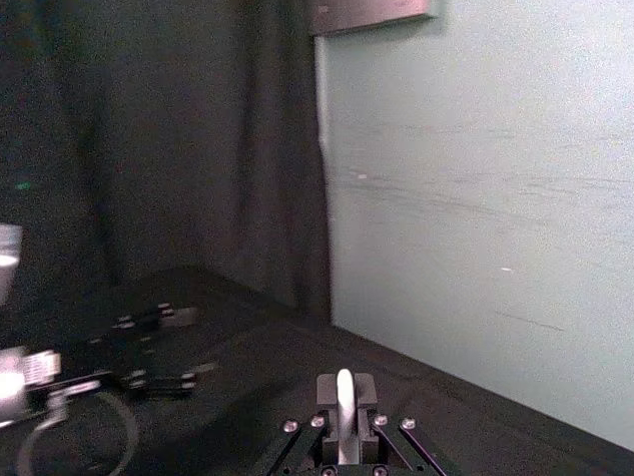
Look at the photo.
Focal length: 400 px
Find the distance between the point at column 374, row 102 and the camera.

The point at column 374, row 102 is at a depth of 31.6 inches.

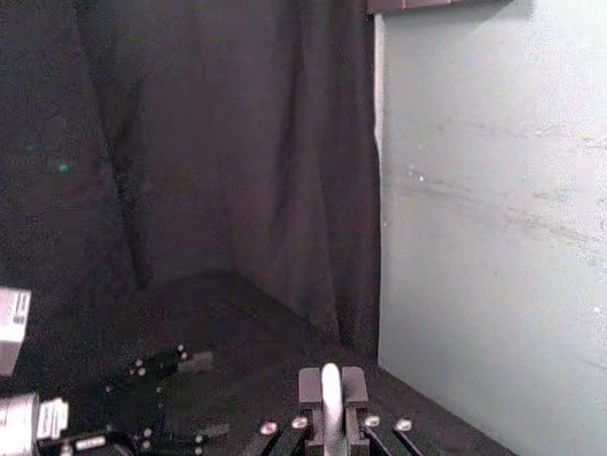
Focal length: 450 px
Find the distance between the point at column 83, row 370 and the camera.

The point at column 83, row 370 is at a depth of 25.5 inches.

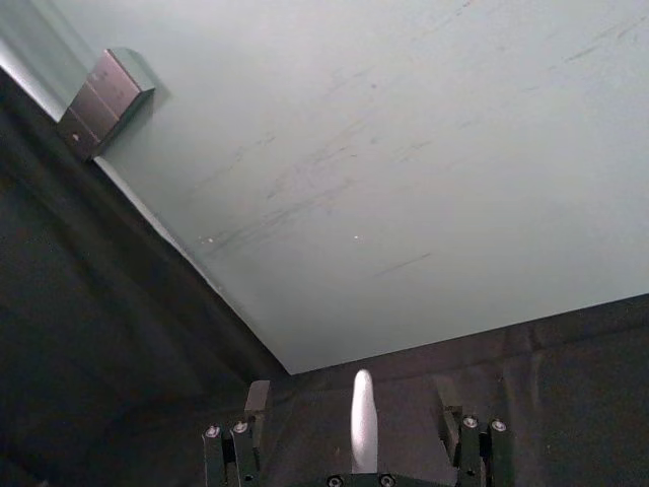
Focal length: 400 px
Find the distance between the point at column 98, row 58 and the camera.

The point at column 98, row 58 is at a depth of 29.1 inches.

